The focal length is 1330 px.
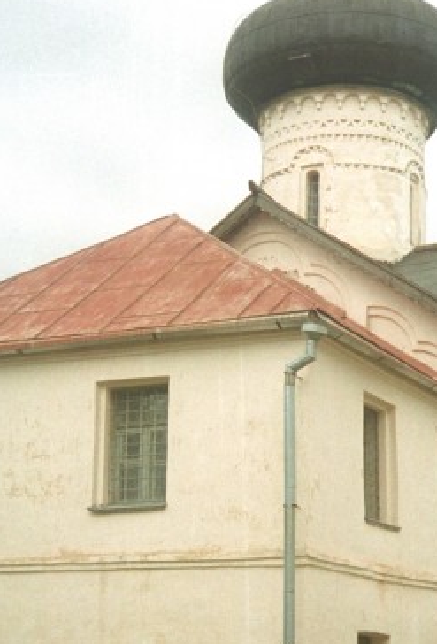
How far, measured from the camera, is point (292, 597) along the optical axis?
43.0 feet

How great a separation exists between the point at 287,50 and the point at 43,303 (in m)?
9.08

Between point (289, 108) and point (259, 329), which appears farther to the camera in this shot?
point (289, 108)

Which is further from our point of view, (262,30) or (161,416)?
(262,30)

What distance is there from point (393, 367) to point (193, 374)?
103 inches

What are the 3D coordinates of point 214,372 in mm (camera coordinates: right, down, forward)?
(-38, 549, 14417)

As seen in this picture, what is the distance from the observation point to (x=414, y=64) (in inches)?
936

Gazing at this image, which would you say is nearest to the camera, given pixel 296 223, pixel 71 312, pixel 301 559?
pixel 301 559

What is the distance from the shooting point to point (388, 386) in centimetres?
1605

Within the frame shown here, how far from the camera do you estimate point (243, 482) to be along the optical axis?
13868mm

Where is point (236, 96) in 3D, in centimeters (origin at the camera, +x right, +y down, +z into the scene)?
(33, -417, 2501)

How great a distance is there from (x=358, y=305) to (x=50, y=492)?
726cm

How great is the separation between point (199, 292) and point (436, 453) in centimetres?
429

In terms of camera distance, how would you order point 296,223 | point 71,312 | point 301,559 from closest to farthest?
1. point 301,559
2. point 71,312
3. point 296,223

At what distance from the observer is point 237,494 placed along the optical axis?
13856 mm

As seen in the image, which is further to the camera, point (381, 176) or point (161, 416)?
point (381, 176)

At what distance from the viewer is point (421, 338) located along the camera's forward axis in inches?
796

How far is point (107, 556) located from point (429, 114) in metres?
13.3

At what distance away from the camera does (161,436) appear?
1481 centimetres

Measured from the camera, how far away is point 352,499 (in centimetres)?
1486

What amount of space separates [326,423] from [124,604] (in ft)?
9.64

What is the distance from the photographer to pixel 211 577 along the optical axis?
13.7 meters

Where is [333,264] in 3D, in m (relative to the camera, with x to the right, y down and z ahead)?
(1.78, -0.88, 20.74)
